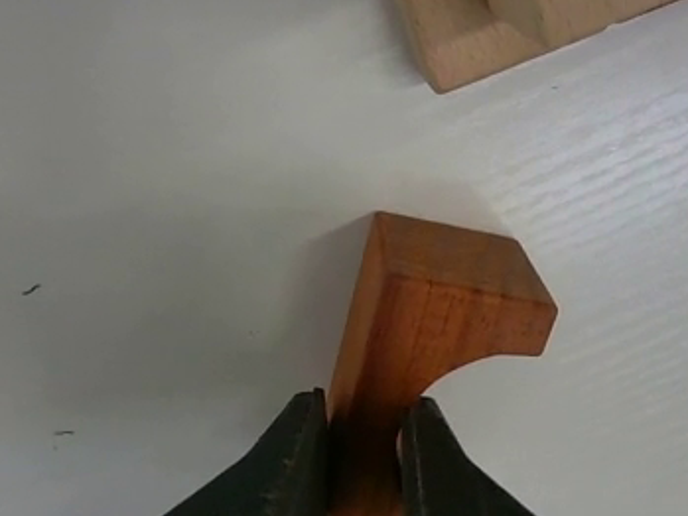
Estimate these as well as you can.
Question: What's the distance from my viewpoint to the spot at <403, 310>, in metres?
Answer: The camera is 0.124 metres from the spot at <403, 310>.

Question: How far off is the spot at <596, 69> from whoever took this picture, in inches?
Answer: 5.5 inches from the camera.

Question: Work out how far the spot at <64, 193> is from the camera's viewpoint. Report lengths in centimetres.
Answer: 14.2 centimetres or so.

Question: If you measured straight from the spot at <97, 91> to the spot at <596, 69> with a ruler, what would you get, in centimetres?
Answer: Around 8.7 centimetres.

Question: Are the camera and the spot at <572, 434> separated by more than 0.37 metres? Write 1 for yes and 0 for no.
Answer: 0

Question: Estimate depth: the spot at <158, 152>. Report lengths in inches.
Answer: Estimated at 5.5 inches.

